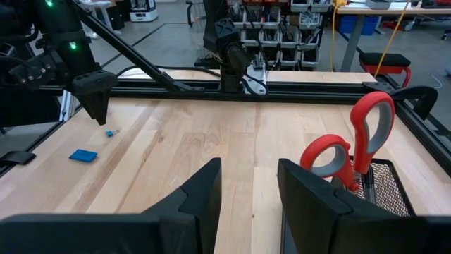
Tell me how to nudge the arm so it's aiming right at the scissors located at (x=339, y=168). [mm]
right: 83 mm, then down: 43 mm
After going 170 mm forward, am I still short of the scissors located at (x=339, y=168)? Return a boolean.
false
